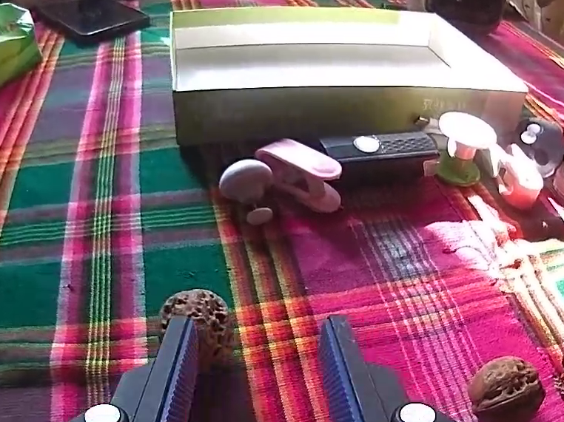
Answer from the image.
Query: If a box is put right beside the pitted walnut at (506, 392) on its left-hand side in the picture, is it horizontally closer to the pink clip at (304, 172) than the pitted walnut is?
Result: Yes
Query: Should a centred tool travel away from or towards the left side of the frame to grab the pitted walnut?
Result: Away from
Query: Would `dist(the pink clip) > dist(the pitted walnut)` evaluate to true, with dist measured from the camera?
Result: Yes
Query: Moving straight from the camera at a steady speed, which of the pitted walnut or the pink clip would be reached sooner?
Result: The pitted walnut
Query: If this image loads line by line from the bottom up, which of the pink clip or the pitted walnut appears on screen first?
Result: The pitted walnut
